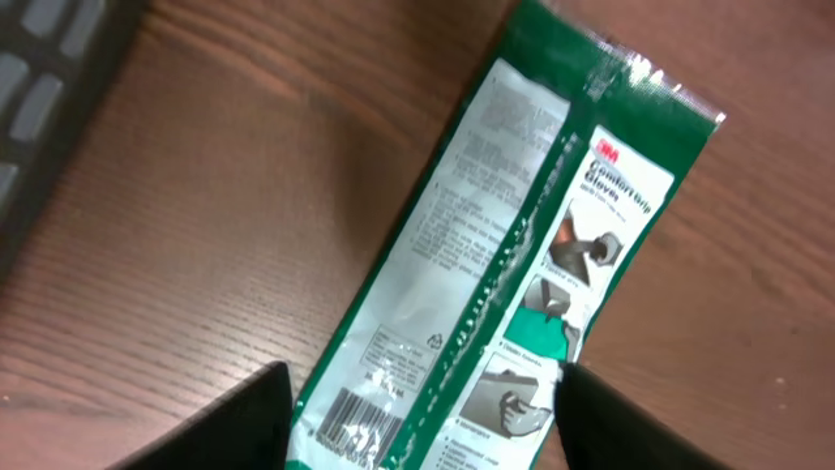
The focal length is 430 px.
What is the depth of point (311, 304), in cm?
22.7
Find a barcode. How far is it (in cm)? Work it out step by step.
Position in the image: (358, 430)
Opposite edges: (328, 414), (387, 446)
Span in pixels = √((387 − 328)² + (446 − 414)²) = 67 px
Actual span ≈ 3.5 cm
Depth = focal length × actual span ÷ span in pixels = 430 × 3.5 ÷ 67 = 22.5 cm
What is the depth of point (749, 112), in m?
0.277
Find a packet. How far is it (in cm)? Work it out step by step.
Position in the image: (576, 137)
Opposite edges: (398, 225), (588, 331)
Span in pixels = √((588 − 398)² + (331 − 225)²) = 218 px
Actual span ≈ 12.4 cm
Depth = focal length × actual span ÷ span in pixels = 430 × 12.4 ÷ 218 = 24.5 cm
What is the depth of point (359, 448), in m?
0.217
